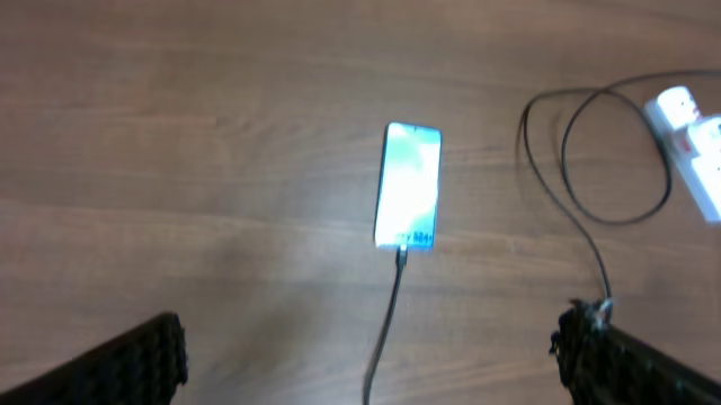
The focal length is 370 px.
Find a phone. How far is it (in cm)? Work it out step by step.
Position in the image: (407, 209)
Edge pixels: (403, 246), (414, 125)
Apparent size = √((414 − 403)² + (246 − 125)²) = 121 px
True size ≈ 15.8 cm
Distance from the camera = focal length × true size ÷ apparent size = 370 × 15.8 ÷ 121 = 48.3 cm
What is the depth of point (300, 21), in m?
0.484
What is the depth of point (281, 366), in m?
0.416
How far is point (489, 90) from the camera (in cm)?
51.5
